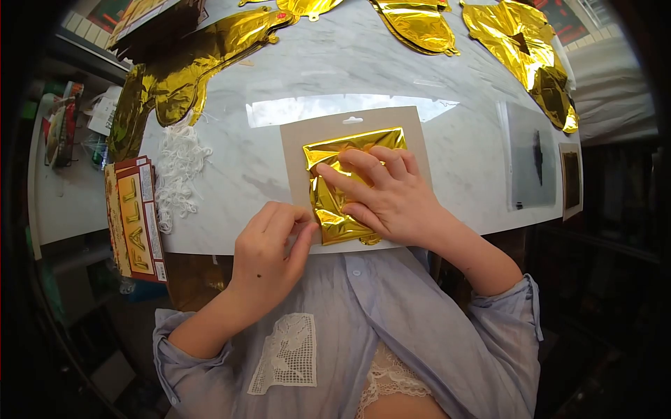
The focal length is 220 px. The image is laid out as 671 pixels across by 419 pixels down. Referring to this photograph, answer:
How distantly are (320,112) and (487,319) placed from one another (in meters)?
0.393

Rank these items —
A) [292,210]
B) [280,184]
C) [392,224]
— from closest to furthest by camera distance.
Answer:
[292,210] → [392,224] → [280,184]

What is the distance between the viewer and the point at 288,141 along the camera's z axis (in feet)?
0.891

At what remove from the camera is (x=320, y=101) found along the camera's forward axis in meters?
0.268

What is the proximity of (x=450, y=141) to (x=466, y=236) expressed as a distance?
0.142m

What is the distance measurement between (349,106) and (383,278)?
9.65 inches

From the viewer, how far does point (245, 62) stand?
0.255m

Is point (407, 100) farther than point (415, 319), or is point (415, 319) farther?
point (407, 100)

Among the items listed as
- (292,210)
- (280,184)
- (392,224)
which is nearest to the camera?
(292,210)

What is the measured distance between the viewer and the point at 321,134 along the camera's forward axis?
0.272m

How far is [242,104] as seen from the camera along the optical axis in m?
0.262

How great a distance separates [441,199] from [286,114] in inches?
9.82

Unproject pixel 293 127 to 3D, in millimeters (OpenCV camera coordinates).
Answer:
(-60, -100, 271)

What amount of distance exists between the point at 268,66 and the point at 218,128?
11.7 cm

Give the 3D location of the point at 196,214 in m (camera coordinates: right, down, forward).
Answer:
(-0.214, 0.019, 0.273)

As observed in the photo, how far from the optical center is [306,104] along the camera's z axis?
26.7cm

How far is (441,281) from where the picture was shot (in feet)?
2.468

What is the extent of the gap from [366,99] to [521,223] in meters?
0.371

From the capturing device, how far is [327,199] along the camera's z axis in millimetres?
274

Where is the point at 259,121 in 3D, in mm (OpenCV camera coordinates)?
(-109, -110, 265)

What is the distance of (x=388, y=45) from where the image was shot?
26.6 centimetres

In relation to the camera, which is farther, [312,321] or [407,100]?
[407,100]

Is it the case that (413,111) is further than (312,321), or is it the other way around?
(413,111)
